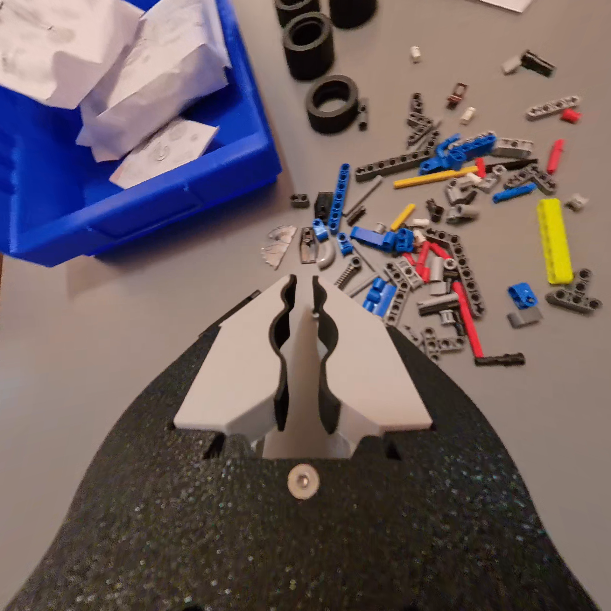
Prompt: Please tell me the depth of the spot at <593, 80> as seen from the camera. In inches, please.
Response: Somewhere near 7.0 inches.

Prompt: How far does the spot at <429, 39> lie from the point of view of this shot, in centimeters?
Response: 21.3 centimeters from the camera.

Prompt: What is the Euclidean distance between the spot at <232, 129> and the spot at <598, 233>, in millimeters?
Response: I'd say 282 millimeters.

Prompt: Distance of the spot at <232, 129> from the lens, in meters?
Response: About 0.232 meters.

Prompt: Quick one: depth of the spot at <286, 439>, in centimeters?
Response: Depth: 16.9 centimeters.

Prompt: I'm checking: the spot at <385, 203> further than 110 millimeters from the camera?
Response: yes

